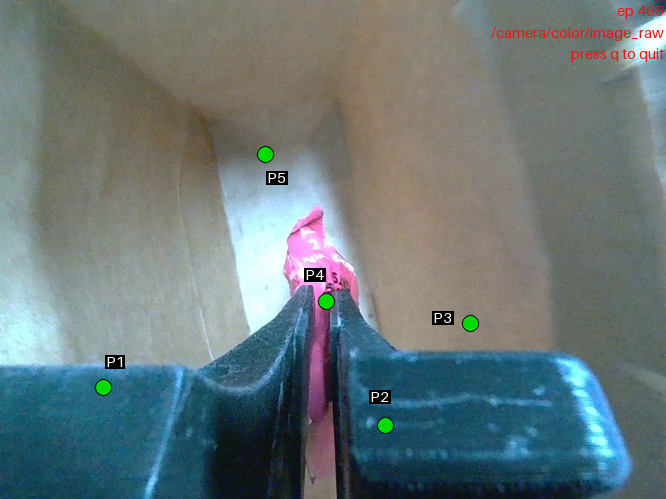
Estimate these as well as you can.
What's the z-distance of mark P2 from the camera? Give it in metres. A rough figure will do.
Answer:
Approx. 0.03 metres.
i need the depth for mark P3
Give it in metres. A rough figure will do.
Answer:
Approx. 0.22 metres.
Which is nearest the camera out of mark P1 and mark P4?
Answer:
Mark P1.
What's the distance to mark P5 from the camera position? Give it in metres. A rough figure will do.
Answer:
Approx. 0.36 metres.
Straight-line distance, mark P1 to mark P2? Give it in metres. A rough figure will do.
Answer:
Approx. 0.02 metres.
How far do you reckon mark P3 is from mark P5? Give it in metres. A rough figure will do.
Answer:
Approx. 0.23 metres.
